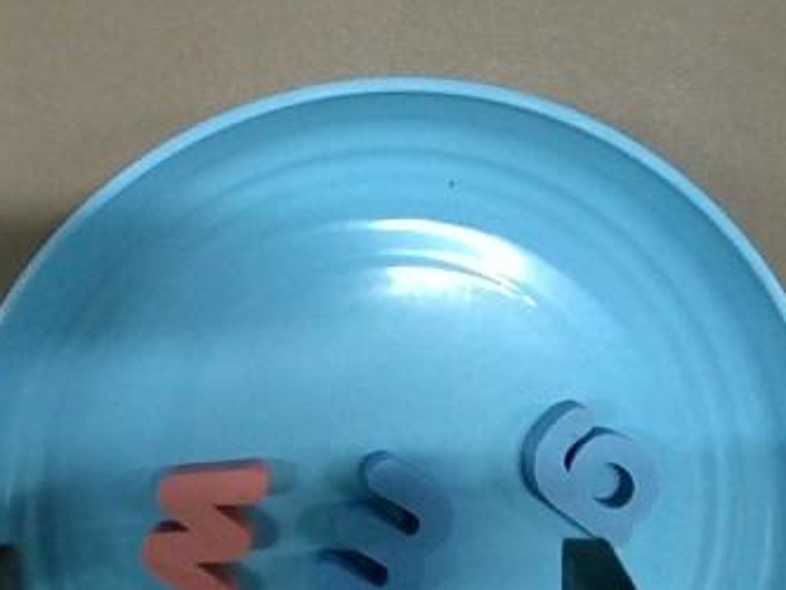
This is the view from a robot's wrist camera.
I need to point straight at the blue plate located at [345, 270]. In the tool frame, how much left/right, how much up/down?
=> Right by 0.4 inches, up by 1.7 inches
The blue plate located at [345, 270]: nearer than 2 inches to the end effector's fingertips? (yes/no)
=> No
